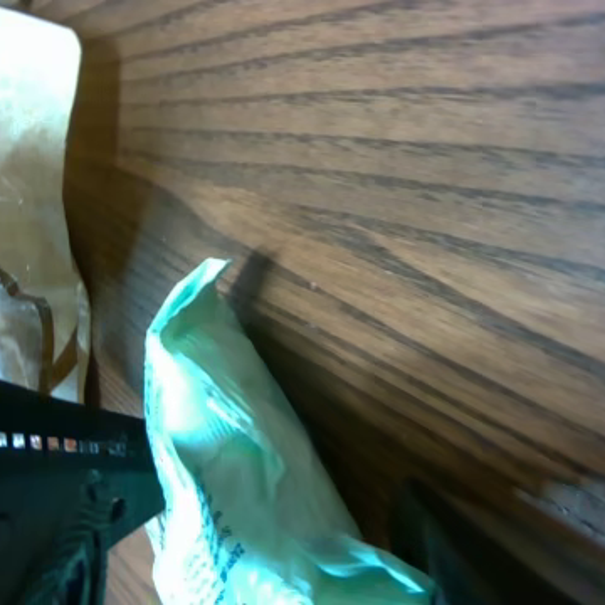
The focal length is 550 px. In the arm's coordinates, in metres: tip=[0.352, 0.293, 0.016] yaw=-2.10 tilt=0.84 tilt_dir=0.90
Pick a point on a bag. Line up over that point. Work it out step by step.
Bag: pixel (254, 535)
Going straight down, the gripper lands at: (284, 486)
Offset right in the image: about 0.001 m
Offset up in the image: about -0.006 m
Image right, in the arm's axes = (cos(yaw), sin(yaw)) = (cos(-2.10), sin(-2.10)) = (-0.505, -0.863)
Image up, in the arm's axes = (-sin(yaw), cos(yaw)) = (0.863, -0.505)
Move = offset right * image right + offset up * image up = 0.001 * (-0.505, -0.863) + (-0.006) * (0.863, -0.505) = (-0.006, 0.002) m
New position = tip + move = (0.352, 0.293) + (-0.006, 0.002) = (0.346, 0.295) m
Length of the move = sqrt((-0.006)^2 + 0.002^2) = 0.006 m
Already lined up (within 0.02 m)? 0.006 < 0.02, so yes
